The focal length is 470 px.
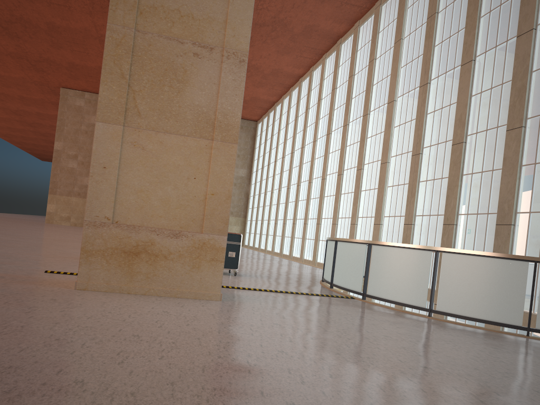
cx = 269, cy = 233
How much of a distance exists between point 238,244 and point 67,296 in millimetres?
8396

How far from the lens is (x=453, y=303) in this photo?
11223 millimetres

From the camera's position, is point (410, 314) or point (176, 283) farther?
point (410, 314)

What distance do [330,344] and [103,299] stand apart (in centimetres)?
448

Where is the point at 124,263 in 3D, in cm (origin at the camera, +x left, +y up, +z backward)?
(309, -65, -991)

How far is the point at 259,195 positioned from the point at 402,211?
35.2 metres

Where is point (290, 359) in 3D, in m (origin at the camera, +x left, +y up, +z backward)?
(-0.26, -1.64, -6.05)

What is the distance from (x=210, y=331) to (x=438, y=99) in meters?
19.2

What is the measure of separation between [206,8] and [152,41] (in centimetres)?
143

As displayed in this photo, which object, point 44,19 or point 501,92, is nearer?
point 501,92

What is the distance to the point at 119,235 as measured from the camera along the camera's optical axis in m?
9.87

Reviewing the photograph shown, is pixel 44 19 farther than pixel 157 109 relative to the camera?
Yes

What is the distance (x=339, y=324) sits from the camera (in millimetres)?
9180

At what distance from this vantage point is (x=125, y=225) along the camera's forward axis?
9.89 metres

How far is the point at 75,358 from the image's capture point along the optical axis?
5063 mm

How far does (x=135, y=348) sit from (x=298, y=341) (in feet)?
8.37

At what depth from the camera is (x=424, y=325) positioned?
10213mm

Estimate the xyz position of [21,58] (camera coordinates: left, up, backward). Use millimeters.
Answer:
(26283, 18519, -49433)

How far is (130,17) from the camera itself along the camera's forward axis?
32.3ft

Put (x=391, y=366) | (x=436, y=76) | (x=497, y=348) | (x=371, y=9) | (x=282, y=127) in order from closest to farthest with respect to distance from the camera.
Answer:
(x=391, y=366) → (x=497, y=348) → (x=436, y=76) → (x=371, y=9) → (x=282, y=127)

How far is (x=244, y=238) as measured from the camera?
64837 mm

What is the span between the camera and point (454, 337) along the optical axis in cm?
916

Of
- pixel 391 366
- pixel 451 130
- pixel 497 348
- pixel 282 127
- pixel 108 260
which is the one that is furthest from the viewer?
pixel 282 127
